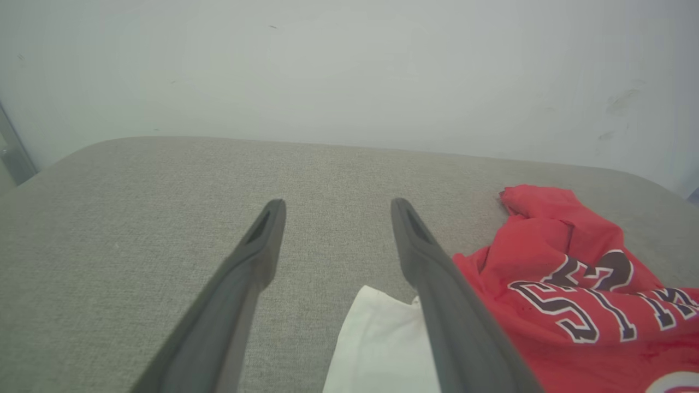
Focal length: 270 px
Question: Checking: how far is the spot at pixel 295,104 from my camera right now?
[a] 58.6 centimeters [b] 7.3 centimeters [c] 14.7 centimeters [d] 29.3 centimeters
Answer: [a] 58.6 centimeters

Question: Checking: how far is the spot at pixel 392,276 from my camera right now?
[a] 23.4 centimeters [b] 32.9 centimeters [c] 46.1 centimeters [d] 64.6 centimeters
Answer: [a] 23.4 centimeters

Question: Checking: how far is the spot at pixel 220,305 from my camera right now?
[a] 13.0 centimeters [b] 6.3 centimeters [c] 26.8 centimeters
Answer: [b] 6.3 centimeters

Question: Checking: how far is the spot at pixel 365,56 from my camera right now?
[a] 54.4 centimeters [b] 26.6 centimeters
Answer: [a] 54.4 centimeters

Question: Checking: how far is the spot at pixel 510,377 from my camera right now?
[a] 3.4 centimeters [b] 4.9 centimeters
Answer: [b] 4.9 centimeters

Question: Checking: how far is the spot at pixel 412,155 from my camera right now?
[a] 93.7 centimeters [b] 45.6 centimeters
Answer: [b] 45.6 centimeters

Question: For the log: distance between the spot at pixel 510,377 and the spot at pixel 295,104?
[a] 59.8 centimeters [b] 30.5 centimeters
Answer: [a] 59.8 centimeters

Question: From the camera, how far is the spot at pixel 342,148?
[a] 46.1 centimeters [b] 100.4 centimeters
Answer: [a] 46.1 centimeters

